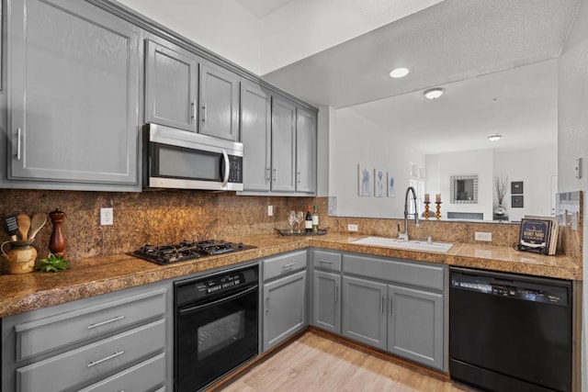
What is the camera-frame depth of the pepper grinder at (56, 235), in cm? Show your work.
Edges: (57, 209), (57, 256)
Real span across the view: about 26.3 cm
Span in pixels = 256 - 209 = 47 px
Focal length: about 290 px
Distance = focal length * real span / span in pixels = 290 * 26.3 / 47 = 162.3 cm
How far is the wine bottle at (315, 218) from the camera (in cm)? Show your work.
Edges: (315, 203), (315, 233)
Real span across the view: about 33.2 cm
Span in pixels = 233 - 203 = 30 px
Distance = focal length * real span / span in pixels = 290 * 33.2 / 30 = 320.9 cm
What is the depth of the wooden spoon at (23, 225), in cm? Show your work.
Edges: (23, 213), (26, 241)
Real span across the view: about 14.7 cm
Span in pixels = sqrt((26 - 23)^2 + (241 - 213)^2) = 28 px
Distance = focal length * real span / span in pixels = 290 * 14.7 / 28 = 152.2 cm
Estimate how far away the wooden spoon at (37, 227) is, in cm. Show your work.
Edges: (46, 213), (27, 239)
Real span across the view: about 17.3 cm
Span in pixels = sqrt((46 - 27)^2 + (239 - 213)^2) = 32 px
Distance = focal length * real span / span in pixels = 290 * 17.3 / 32 = 156.8 cm
